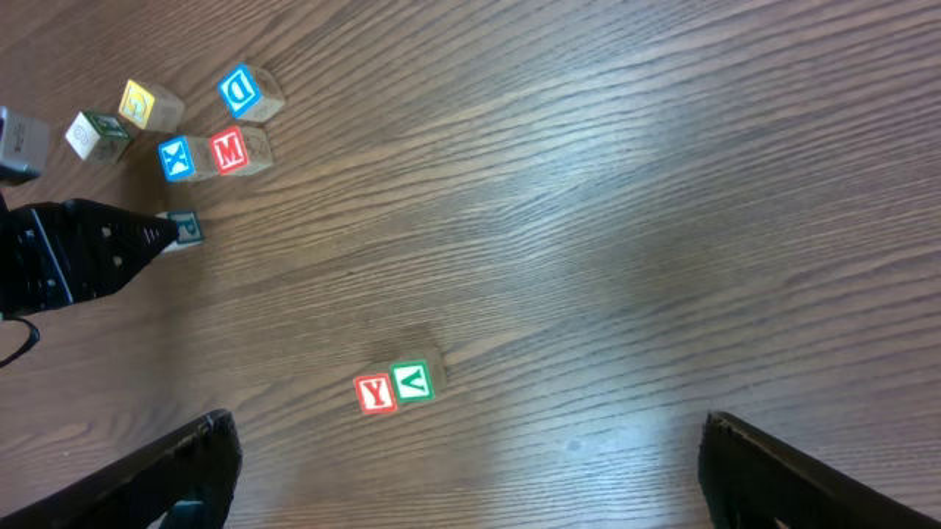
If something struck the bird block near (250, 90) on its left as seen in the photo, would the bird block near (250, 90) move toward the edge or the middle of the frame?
the middle

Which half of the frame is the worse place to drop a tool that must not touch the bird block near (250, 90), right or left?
left

